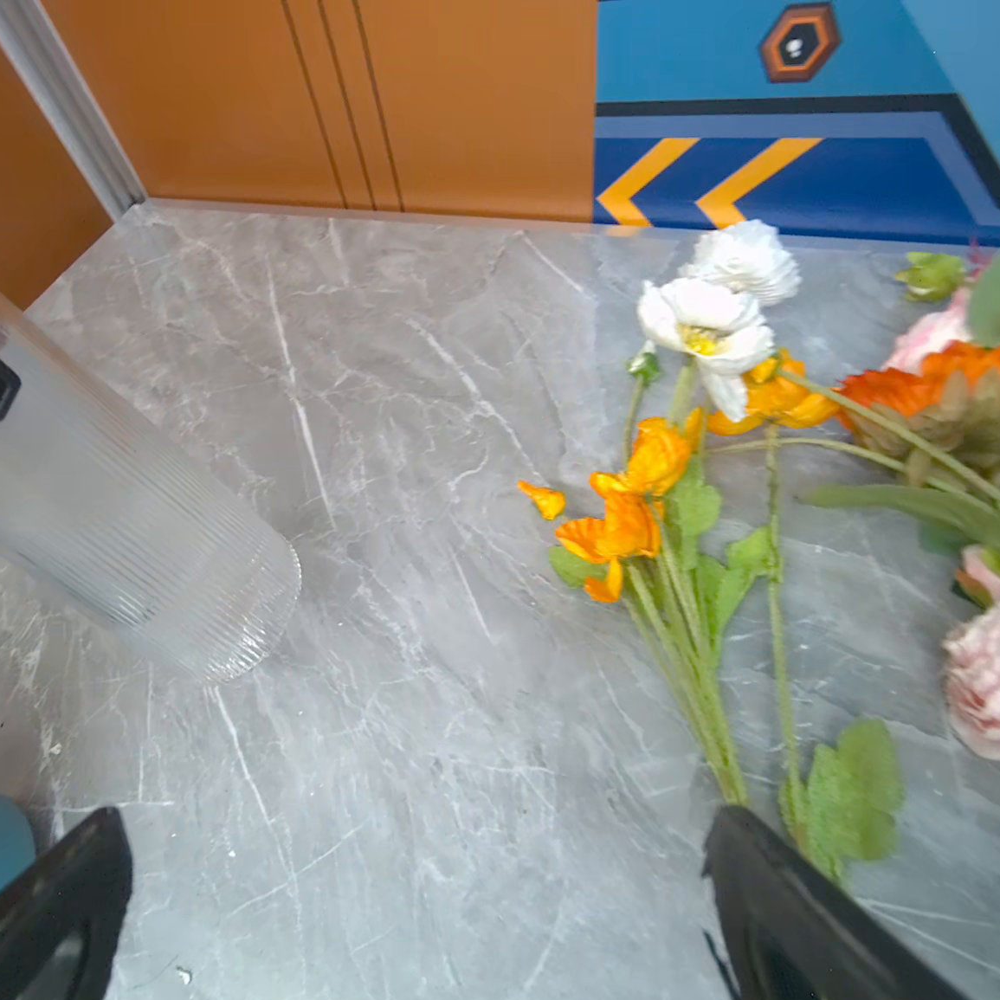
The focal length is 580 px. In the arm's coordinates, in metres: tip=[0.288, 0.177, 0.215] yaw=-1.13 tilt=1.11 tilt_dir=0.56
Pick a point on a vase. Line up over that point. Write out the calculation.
Vase: at (75, 486)
Going straight down, the gripper lands at: (520, 910)
Offset right in the picture: about -0.135 m
Offset up in the picture: about 0.117 m
Picture right, in the arm's axes = (cos(yaw), sin(yaw)) = (cos(-1.13), sin(-1.13)) = (0.427, -0.904)
Picture up, in the arm's axes = (-sin(yaw), cos(yaw)) = (0.904, 0.427)
Move = offset right * picture right + offset up * picture up = -0.135 * (0.427, -0.904) + 0.117 * (0.904, 0.427) = (0.048, 0.172) m
Target = tip + move = (0.288, 0.177) + (0.048, 0.172) = (0.336, 0.349) m
Distance to move = sqrt(0.048^2 + 0.172^2) = 0.179 m
Lined up to begin with (within 0.02 m)? 0.179 >= 0.02, so no
